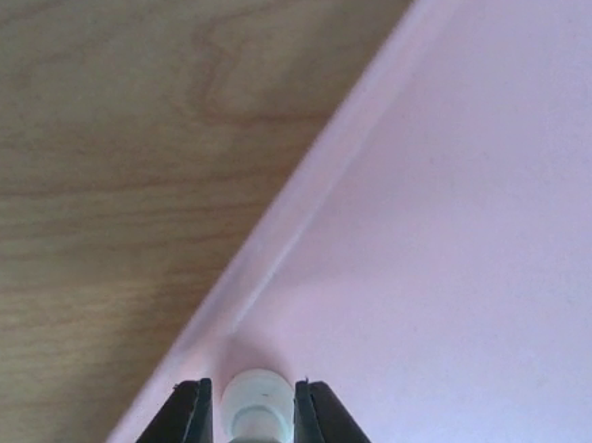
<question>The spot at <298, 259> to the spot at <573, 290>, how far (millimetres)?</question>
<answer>It comes to 63 mm.</answer>
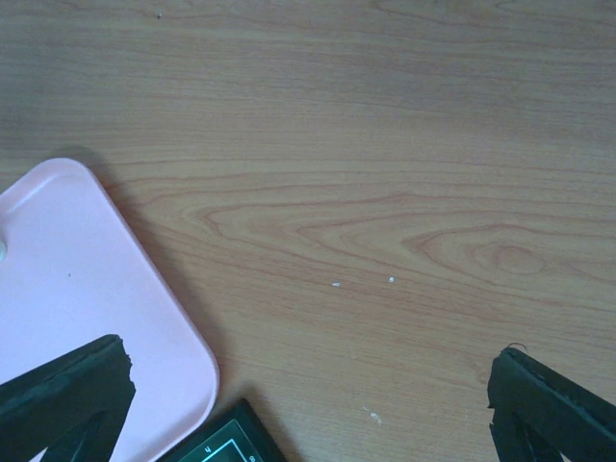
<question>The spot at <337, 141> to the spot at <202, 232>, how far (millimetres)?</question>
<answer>It comes to 113 mm.</answer>
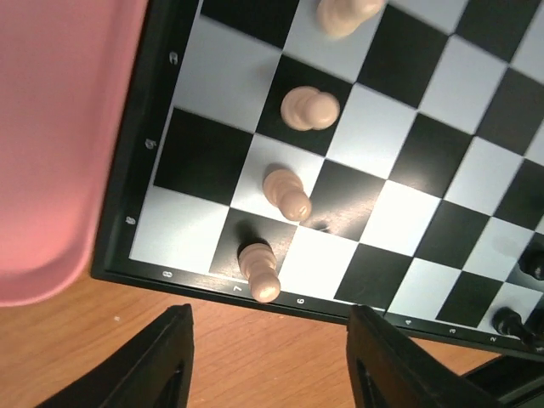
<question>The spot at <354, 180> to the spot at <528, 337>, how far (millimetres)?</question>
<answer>It comes to 136 mm.</answer>
